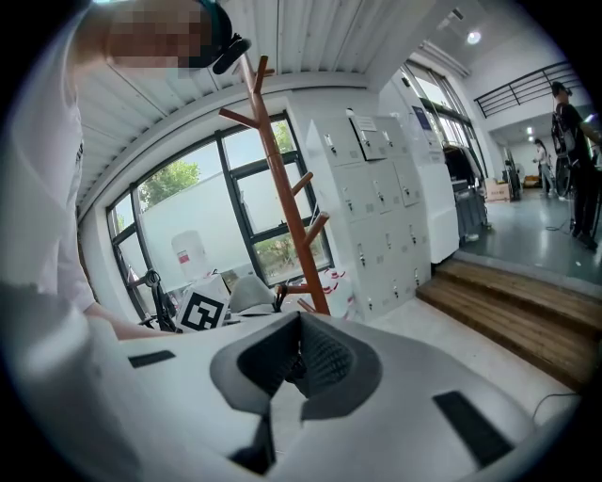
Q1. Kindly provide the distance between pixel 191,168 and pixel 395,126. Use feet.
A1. Approximately 7.9 ft.

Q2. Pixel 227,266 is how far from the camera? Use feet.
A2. 5.5 ft.

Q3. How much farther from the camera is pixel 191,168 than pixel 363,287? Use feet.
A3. About 1.1 ft further away.

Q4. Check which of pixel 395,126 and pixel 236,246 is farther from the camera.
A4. Pixel 236,246 is deeper.

